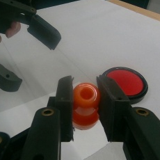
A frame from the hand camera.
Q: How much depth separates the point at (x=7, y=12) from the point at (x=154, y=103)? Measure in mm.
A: 56 mm
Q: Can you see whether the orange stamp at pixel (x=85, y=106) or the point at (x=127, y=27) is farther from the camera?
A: the point at (x=127, y=27)
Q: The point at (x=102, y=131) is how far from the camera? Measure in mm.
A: 186 mm
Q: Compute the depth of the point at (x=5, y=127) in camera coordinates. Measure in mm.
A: 186 mm
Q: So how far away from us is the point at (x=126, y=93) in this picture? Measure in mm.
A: 214 mm
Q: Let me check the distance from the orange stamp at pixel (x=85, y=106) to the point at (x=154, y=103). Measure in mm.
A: 171 mm
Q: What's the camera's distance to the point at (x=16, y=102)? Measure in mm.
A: 215 mm
